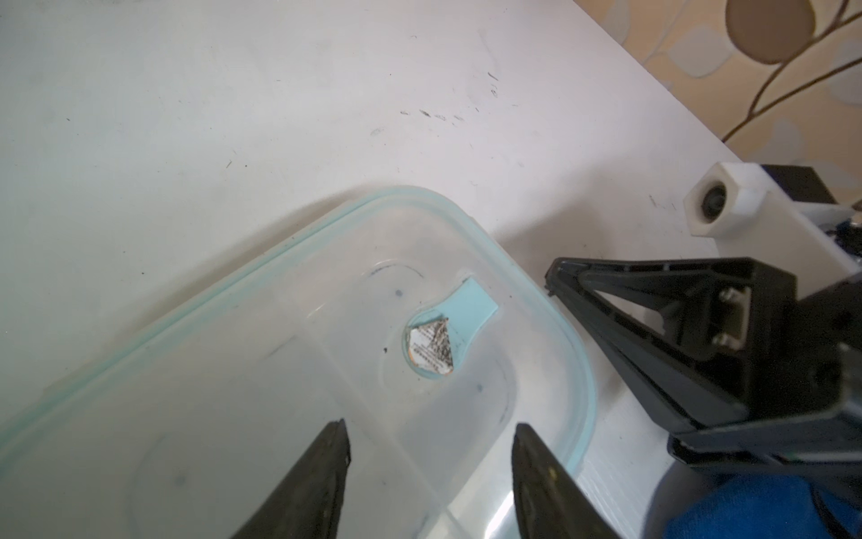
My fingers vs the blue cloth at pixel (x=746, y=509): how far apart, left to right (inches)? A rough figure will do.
Right: 7 in
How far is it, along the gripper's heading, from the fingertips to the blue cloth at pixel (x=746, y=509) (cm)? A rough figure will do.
3 cm
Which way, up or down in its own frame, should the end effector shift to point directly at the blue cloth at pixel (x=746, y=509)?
Down
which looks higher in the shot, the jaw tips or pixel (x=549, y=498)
The jaw tips
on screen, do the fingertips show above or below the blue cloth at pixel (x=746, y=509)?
Above
